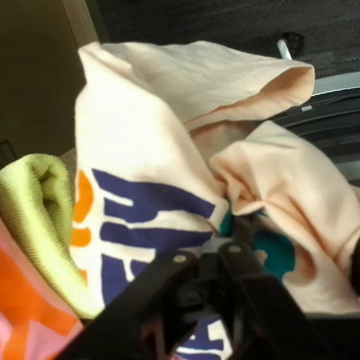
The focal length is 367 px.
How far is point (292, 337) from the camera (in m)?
0.077
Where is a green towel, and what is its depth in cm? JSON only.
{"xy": [34, 210], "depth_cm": 19.6}
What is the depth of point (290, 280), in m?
0.140
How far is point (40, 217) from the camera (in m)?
0.197
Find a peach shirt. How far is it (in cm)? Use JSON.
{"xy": [294, 165], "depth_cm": 14.4}
